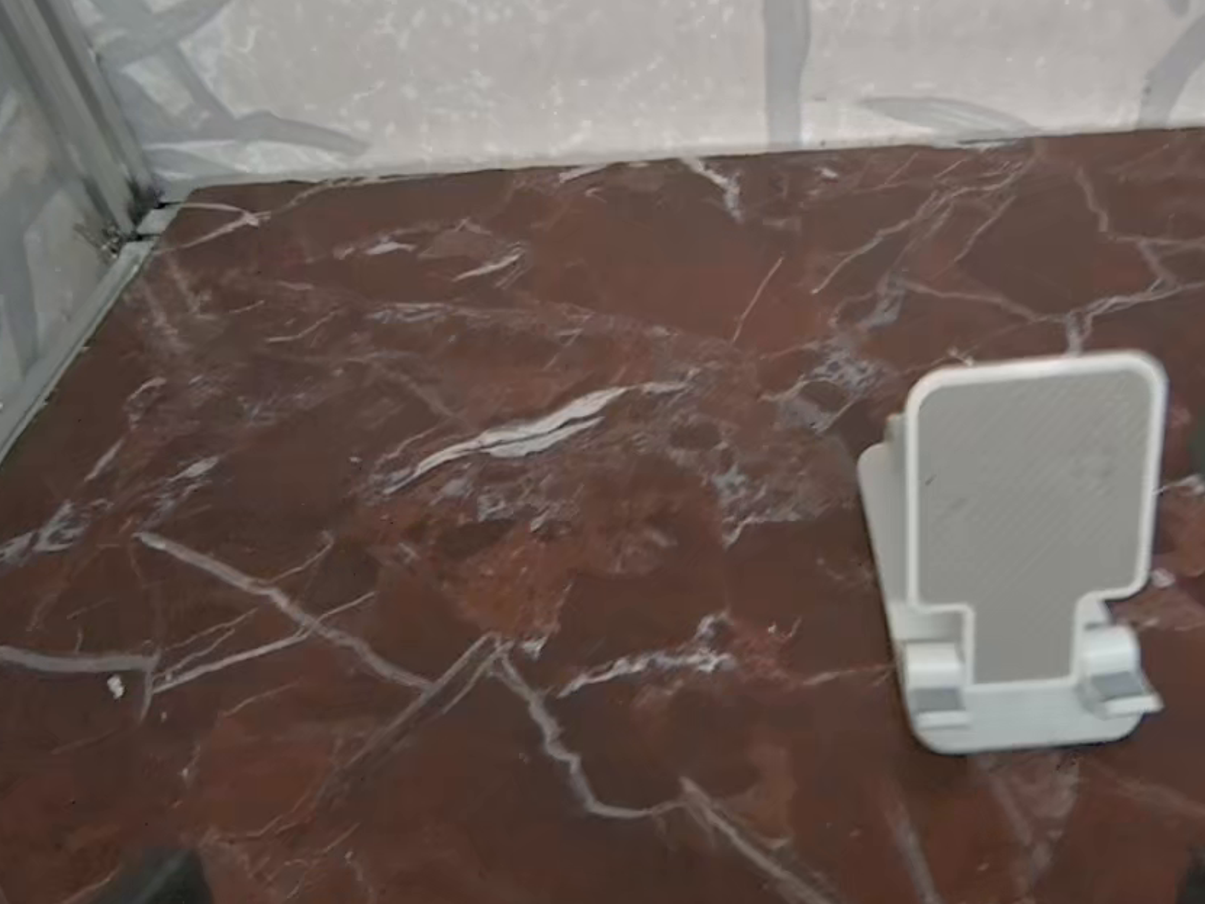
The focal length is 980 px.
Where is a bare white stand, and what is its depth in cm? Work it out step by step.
Position in the image: (1024, 533)
Opposite edges: (1007, 362), (1035, 748)
Span in pixels = √((1035 - 1007)² + (748 - 362)²) = 387 px
Real span ≈ 10.8 cm
Distance from the camera = focal length × real span / span in pixels = 980 × 10.8 / 387 = 27.3 cm
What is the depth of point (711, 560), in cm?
33.8
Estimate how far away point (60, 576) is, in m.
0.357
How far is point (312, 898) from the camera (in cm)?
26.9
